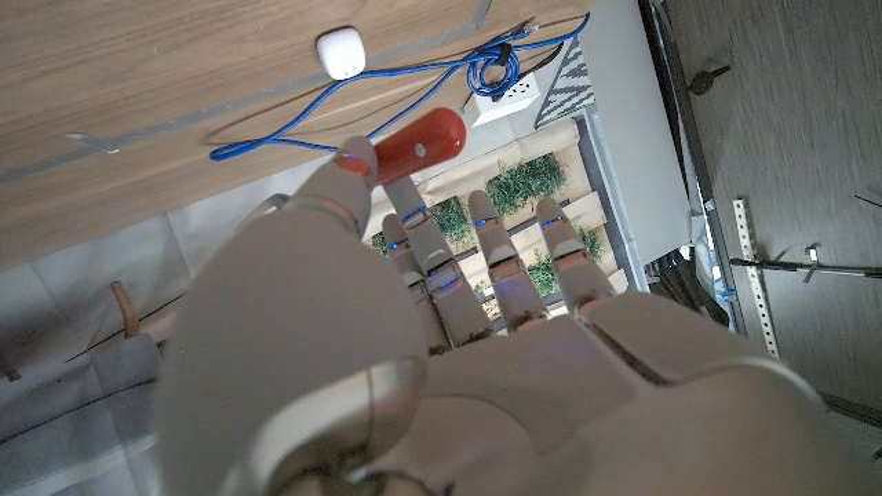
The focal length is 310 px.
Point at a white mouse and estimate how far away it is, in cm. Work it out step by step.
Location: (338, 46)
Opposite edges: (321, 61), (363, 47)
Apparent size = sqrt((363 - 321)**2 + (61 - 47)**2) = 44 px
True size ~ 4.5 cm
Distance = focal length * true size / apparent size = 310 * 4.5 / 44 = 31.7 cm
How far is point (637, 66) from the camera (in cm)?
165.4
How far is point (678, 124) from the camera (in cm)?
170.6
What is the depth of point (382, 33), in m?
0.339
